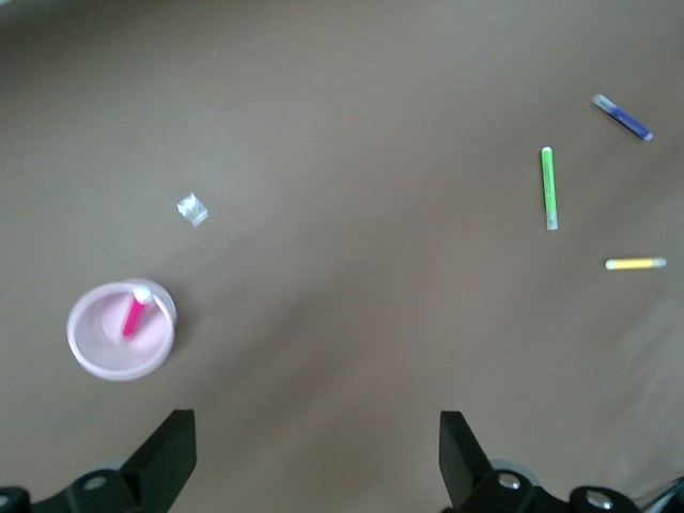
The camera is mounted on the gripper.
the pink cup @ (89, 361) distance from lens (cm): 38.6
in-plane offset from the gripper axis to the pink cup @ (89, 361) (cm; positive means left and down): (23.1, 5.2)
